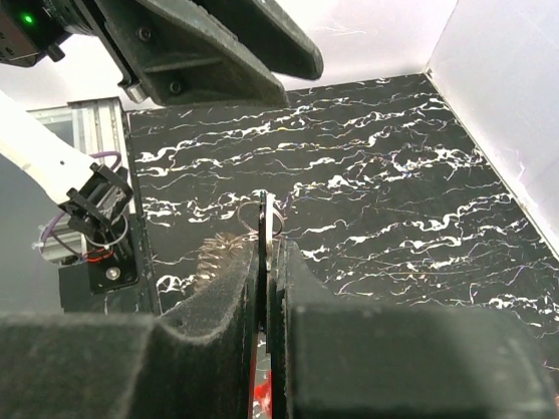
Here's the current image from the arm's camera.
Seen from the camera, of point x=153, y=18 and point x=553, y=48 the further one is point x=553, y=48.
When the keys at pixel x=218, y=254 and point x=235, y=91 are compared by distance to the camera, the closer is point x=235, y=91.
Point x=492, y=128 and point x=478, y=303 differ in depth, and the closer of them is point x=478, y=303.
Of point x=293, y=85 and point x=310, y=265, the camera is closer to point x=310, y=265.
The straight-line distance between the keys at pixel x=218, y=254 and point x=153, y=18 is 49.5 centimetres.
